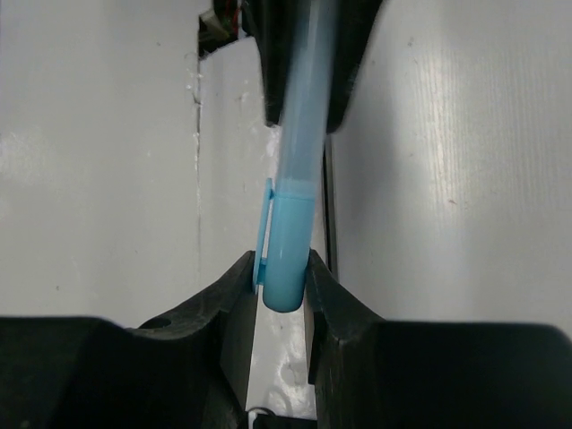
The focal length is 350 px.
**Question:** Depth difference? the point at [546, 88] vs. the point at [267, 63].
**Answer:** 186 mm

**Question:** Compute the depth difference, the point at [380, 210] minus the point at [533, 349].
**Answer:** 304 mm

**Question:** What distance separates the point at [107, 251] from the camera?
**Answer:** 451 mm

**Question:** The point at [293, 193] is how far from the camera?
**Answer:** 114 mm

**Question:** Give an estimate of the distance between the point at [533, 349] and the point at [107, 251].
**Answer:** 488 mm

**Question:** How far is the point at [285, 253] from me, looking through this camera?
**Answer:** 115 mm

